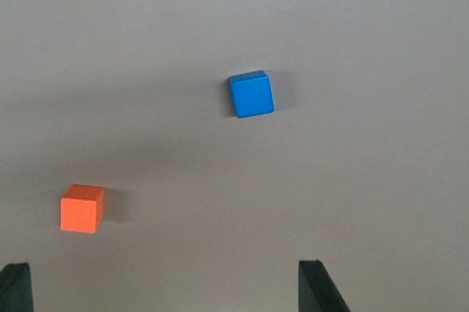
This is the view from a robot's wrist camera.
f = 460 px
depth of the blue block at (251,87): 0.581 m
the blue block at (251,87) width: 0.051 m
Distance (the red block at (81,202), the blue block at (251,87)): 0.281 m
